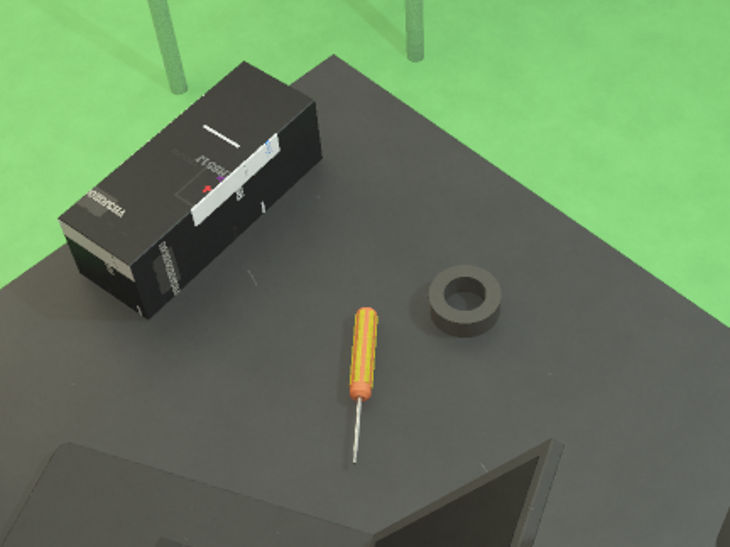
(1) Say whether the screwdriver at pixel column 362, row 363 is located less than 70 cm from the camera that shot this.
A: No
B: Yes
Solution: A
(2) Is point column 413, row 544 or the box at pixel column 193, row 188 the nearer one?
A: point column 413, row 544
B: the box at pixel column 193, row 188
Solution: A
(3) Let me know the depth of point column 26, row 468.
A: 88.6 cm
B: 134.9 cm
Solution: A
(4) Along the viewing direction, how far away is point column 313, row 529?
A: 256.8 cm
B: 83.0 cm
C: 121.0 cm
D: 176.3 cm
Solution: B
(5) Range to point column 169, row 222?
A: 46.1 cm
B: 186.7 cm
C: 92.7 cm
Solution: C
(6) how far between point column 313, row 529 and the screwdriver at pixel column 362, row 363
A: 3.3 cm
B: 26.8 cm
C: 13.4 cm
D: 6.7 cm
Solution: C
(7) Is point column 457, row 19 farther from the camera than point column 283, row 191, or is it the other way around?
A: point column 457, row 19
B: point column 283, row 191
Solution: A
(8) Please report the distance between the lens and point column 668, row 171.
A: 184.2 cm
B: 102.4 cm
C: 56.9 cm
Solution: A
